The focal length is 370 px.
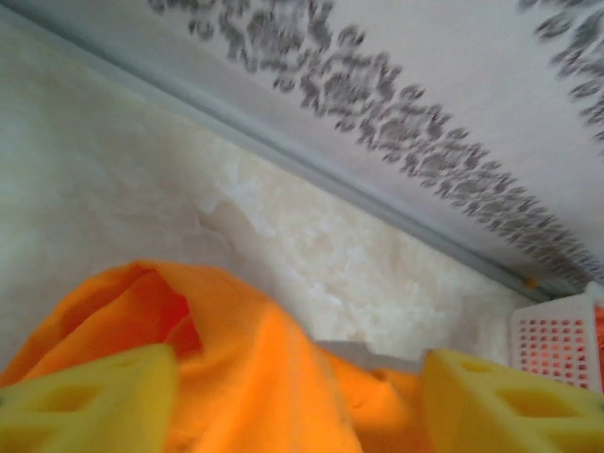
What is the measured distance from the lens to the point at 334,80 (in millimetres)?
228

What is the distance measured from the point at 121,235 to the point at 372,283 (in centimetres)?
21.8

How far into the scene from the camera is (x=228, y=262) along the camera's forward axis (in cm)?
24.1

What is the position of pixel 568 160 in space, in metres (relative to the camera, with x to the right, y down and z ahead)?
(0.211, -0.053, 0.284)

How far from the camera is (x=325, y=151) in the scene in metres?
0.30

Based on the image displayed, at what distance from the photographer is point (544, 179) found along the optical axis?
1.036 ft

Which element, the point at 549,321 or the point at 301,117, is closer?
the point at 301,117

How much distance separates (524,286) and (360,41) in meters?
0.57

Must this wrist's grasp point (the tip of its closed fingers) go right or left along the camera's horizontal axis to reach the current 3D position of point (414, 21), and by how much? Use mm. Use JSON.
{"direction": "right", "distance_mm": 58}

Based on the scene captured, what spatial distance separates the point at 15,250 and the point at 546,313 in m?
0.57

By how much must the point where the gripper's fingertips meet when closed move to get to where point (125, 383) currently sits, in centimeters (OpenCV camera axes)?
(-3.4, -0.4, -2.2)

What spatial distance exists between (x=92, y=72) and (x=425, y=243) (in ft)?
1.13

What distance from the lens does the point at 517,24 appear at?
6.93 inches

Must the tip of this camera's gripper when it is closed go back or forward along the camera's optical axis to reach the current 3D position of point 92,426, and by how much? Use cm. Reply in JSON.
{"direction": "back", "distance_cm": 3.5}

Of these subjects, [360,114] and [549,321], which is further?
[549,321]

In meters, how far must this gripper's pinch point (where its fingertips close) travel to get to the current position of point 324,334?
0.20

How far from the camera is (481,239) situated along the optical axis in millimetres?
476

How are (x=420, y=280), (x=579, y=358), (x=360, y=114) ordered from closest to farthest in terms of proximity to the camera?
1. (x=360, y=114)
2. (x=420, y=280)
3. (x=579, y=358)

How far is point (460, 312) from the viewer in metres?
0.44

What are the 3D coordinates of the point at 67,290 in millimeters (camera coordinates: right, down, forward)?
(-111, 29, 179)

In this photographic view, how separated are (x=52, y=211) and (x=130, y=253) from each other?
0.138 feet

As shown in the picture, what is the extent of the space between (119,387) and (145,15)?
19.5 cm

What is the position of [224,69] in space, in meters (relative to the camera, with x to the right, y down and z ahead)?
(-0.044, -0.099, 0.227)

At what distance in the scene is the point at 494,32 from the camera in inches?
7.17

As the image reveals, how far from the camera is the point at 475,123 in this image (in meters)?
0.25

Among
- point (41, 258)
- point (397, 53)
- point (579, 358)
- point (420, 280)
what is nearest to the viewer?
point (41, 258)

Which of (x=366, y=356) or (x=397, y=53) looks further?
(x=366, y=356)
